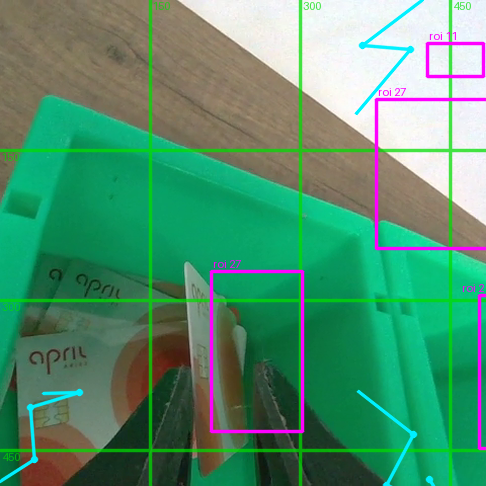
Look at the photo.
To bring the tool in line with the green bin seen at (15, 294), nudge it left.
